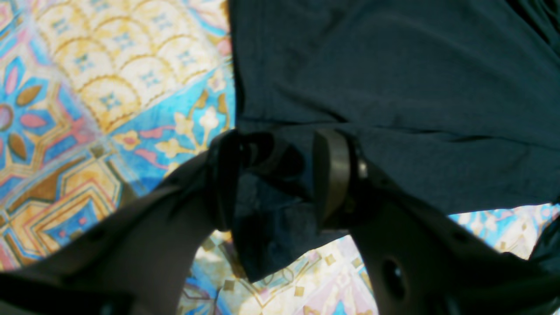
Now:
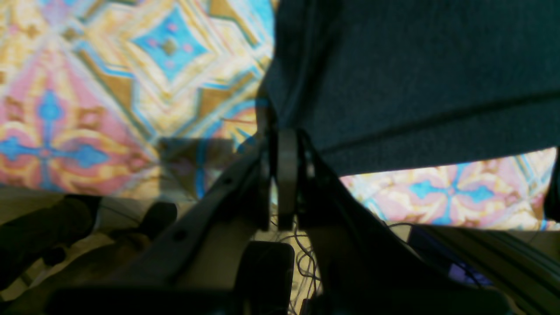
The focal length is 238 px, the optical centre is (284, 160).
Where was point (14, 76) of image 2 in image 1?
out of view
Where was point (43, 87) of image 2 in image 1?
out of view
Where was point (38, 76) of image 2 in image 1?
out of view
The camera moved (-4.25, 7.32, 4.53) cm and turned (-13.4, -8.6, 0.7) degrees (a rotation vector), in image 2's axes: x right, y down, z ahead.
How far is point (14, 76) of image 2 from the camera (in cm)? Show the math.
Same point in image 1: out of view, so can't triangulate
Depth by eye ≈ 12.5 cm
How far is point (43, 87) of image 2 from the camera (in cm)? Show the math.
Same point in image 1: out of view, so can't triangulate
Depth by eye ≈ 12.7 cm
